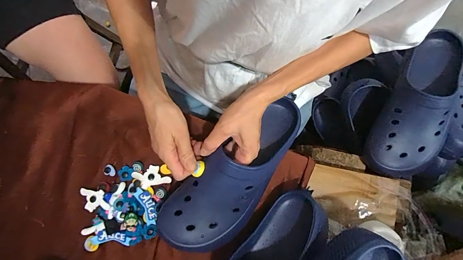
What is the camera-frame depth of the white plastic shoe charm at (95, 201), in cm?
39.9
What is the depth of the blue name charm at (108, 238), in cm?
39.1
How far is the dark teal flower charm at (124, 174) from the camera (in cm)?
41.2
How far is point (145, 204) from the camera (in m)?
0.40
